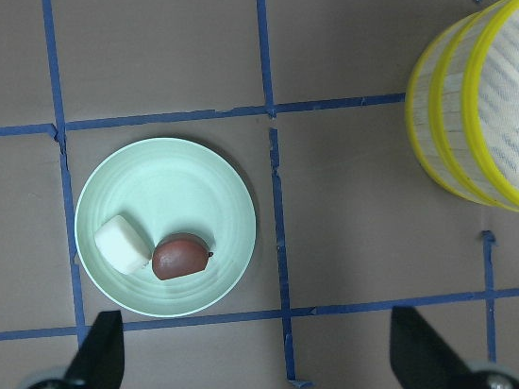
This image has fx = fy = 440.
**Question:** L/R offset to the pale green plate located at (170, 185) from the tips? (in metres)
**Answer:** 0.072 m left

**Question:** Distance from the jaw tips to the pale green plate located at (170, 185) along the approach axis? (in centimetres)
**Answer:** 34.5 cm

